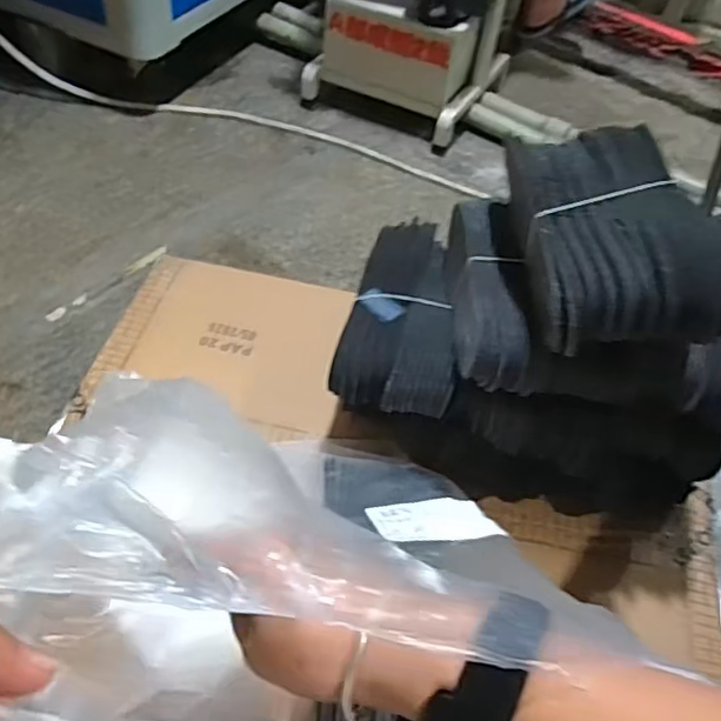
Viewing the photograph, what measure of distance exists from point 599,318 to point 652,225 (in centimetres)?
7.5

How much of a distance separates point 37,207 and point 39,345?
0.389m

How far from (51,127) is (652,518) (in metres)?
1.551

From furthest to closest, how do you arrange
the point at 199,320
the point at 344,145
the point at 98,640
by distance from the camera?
1. the point at 344,145
2. the point at 199,320
3. the point at 98,640

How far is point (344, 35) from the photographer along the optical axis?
5.206 feet

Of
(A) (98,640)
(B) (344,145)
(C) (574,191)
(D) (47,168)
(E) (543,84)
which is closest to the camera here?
(A) (98,640)

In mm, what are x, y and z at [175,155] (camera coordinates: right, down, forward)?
(-422, -468, 1503)

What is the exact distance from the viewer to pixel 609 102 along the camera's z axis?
1.936 metres

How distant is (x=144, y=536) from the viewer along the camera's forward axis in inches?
8.04

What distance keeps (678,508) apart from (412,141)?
48.84 inches

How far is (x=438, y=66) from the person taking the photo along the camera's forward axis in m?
1.525

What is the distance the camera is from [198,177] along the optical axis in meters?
1.464

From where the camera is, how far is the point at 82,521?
195 millimetres

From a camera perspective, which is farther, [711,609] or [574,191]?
[711,609]

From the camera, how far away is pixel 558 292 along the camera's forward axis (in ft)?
1.384

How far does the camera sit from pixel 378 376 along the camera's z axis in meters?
0.546

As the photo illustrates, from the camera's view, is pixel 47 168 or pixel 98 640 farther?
pixel 47 168

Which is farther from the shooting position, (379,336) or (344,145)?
(344,145)

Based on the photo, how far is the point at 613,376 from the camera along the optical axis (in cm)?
48.1

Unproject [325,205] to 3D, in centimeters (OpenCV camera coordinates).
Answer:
(-7.7, -33.8, 144.4)

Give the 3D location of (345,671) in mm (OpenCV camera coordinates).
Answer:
(-6, 121, 266)

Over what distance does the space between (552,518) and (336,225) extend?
92.0 cm

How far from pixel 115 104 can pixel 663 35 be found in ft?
4.869
